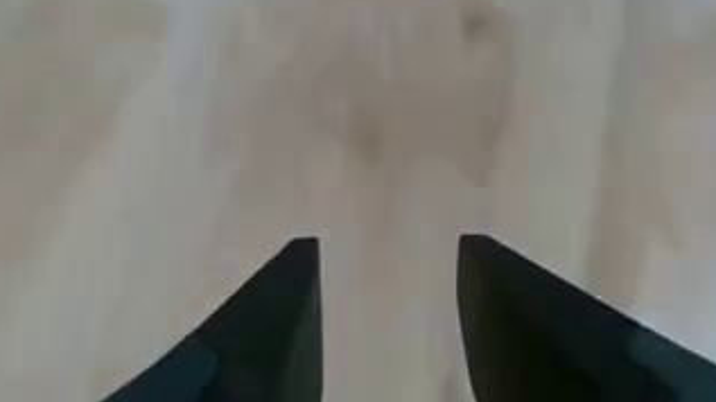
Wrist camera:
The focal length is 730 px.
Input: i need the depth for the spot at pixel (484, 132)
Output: 30.4 cm
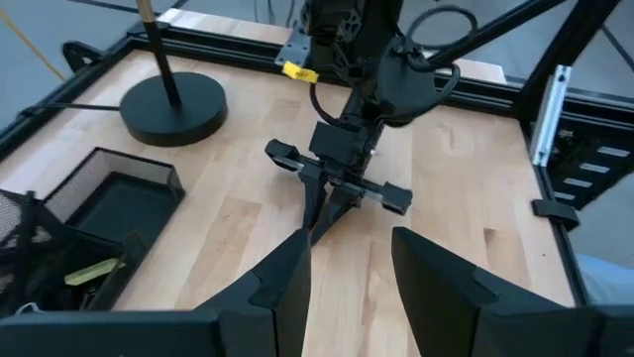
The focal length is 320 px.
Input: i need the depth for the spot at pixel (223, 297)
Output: 6.2 cm
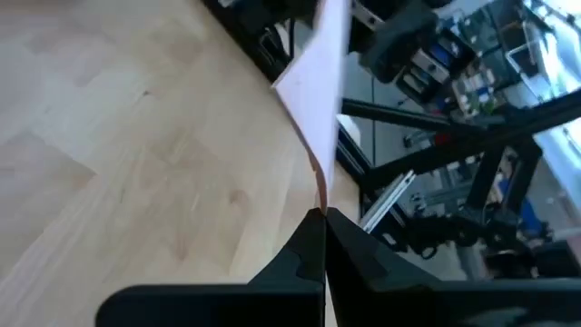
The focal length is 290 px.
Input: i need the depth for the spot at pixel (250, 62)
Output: 42.0 cm
